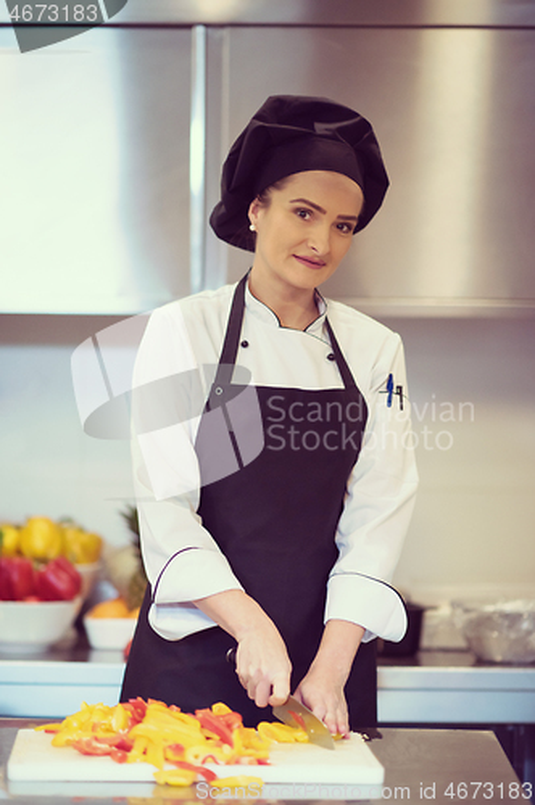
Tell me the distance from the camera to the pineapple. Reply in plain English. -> Looking through the camera, the pineapple is about 2.87 metres away.
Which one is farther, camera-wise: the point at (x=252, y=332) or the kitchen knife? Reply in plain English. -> Checking the point at (x=252, y=332) against the kitchen knife, the farther from the camera turns out to be the point at (x=252, y=332).
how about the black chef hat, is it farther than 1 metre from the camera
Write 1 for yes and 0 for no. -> 1
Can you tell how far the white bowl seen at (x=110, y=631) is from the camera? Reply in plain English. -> The white bowl seen at (x=110, y=631) lies at roughly 2.72 metres from the camera.
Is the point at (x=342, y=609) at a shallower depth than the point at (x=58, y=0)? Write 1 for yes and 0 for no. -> 1
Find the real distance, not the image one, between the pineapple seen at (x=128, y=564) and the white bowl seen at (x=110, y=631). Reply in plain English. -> The distance of the pineapple seen at (x=128, y=564) from the white bowl seen at (x=110, y=631) is about 0.20 metres.
